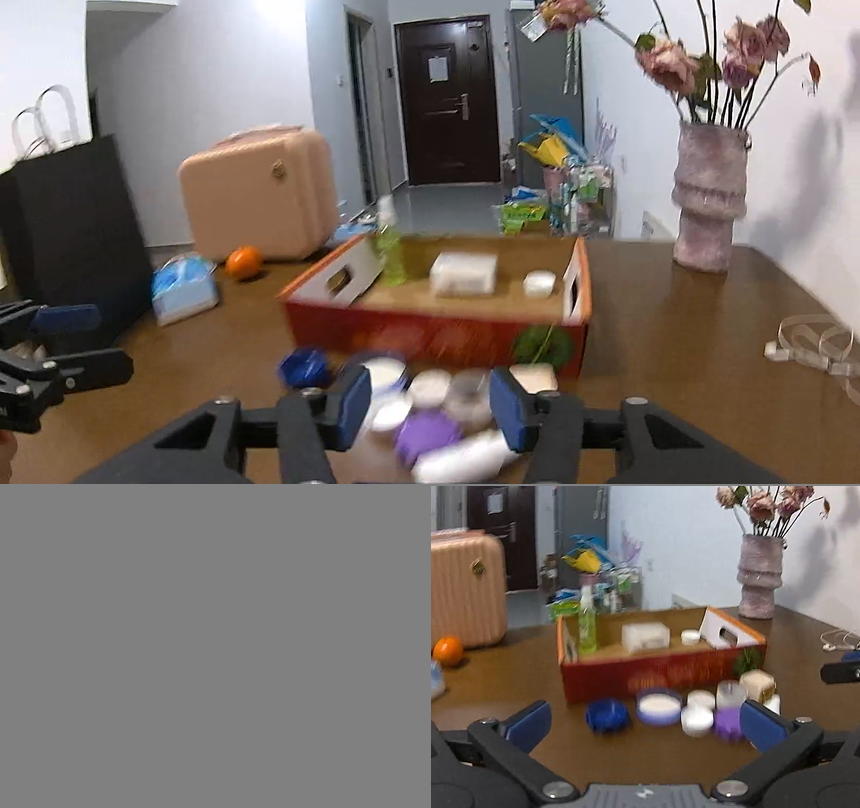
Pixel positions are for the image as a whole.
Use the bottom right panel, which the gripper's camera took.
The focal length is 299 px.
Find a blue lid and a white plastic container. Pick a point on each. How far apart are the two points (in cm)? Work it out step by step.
Blue lid: pixel (607, 714), depth ≈ 36.0 cm
White plastic container: pixel (645, 635), depth ≈ 57.8 cm
Gap across the image ≈ 10.6 cm
Depth gap = 57.8 − 36.0 = 21.8 cm
Straight-line distance = √(gap across the image² + depth gap²) = √(10.6² + 21.8²) = 24.2 cm
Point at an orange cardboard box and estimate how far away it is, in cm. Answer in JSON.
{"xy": [663, 674], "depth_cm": 42.2}
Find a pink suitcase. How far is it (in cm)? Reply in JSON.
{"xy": [442, 590], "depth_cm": 49.4}
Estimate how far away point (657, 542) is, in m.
1.951
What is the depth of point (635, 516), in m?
2.277
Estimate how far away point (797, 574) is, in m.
0.894
